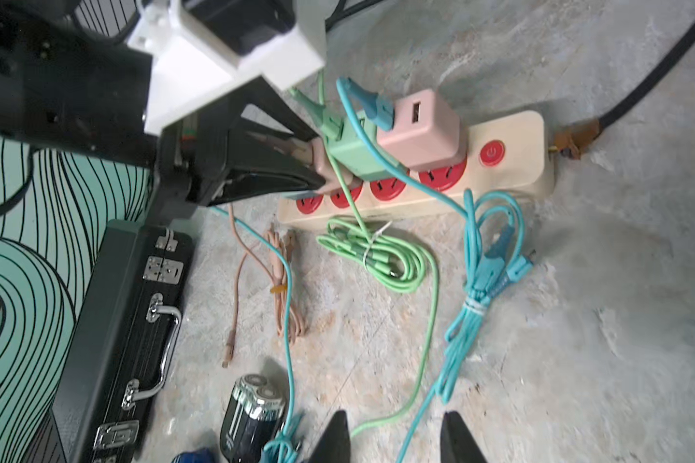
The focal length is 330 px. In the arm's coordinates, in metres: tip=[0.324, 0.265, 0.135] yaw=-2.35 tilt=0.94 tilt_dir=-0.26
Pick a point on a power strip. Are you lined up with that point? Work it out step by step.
Power strip: pixel (509, 164)
Going straight down, the gripper lands at: (512, 392)
Offset right in the image ~ 0.018 m
Offset up in the image ~ 0.125 m
Image right, in the arm's axes = (cos(yaw), sin(yaw)) = (cos(-2.35), sin(-2.35)) = (-0.703, -0.711)
Image up, in the arm's axes = (-sin(yaw), cos(yaw)) = (0.711, -0.703)
Move = offset right * image right + offset up * image up = 0.018 * (-0.703, -0.711) + 0.125 * (0.711, -0.703) = (0.076, -0.101) m
Target = tip + move = (0.324, 0.265) + (0.076, -0.101) = (0.400, 0.164) m
Distance to move = sqrt(0.076**2 + (-0.101)**2) = 0.126 m
Lined up (within 0.02 m)? 0.126 >= 0.02, so no
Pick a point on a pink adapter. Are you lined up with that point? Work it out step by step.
Pink adapter: pixel (425, 140)
Going straight down, the gripper lands at: (512, 392)
Offset right in the image ~ -0.017 m
Offset up in the image ~ 0.131 m
Image right, in the arm's axes = (cos(yaw), sin(yaw)) = (cos(-2.35), sin(-2.35)) = (-0.703, -0.711)
Image up, in the arm's axes = (-sin(yaw), cos(yaw)) = (0.711, -0.703)
Move = offset right * image right + offset up * image up = -0.017 * (-0.703, -0.711) + 0.131 * (0.711, -0.703) = (0.105, -0.080) m
Target = tip + move = (0.324, 0.265) + (0.105, -0.080) = (0.429, 0.185) m
Distance to move = sqrt(0.105**2 + (-0.080)**2) = 0.132 m
Lined up (within 0.02 m)? 0.132 >= 0.02, so no
